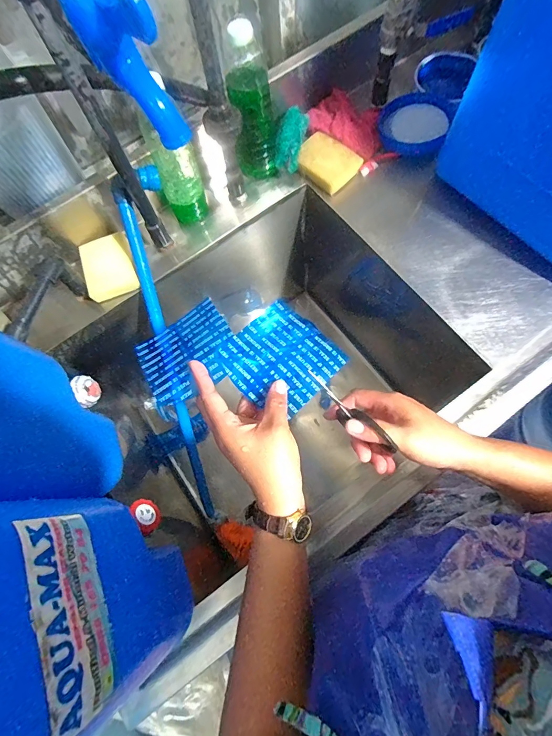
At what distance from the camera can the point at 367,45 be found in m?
0.592

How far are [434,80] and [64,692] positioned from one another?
0.905 m

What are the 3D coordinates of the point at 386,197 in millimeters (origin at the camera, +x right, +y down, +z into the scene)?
(182, -281, 608)

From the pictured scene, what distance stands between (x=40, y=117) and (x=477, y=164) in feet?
1.930

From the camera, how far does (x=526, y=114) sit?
1.432ft

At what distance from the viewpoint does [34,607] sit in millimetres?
215

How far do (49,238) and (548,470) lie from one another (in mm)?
689

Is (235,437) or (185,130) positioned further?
(235,437)

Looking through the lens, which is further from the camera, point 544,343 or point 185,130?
point 544,343

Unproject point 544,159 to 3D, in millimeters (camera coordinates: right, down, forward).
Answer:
(327, -253, 449)

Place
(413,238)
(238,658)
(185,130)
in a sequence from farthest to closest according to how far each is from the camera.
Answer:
(413,238), (238,658), (185,130)

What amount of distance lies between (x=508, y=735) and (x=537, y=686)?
0.086 ft

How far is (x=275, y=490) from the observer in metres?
0.312

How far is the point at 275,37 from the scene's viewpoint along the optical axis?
2.135ft

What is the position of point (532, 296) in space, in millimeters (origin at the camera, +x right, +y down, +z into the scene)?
(379, -105, 545)

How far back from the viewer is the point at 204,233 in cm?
66.7

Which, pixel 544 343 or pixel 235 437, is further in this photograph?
pixel 544 343

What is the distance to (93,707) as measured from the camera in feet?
0.749

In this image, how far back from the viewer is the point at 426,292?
0.554 metres

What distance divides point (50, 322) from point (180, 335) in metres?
0.384

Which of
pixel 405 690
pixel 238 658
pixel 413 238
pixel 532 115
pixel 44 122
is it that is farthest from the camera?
pixel 413 238

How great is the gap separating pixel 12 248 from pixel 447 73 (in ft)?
2.527

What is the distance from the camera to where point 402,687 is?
19.3 centimetres
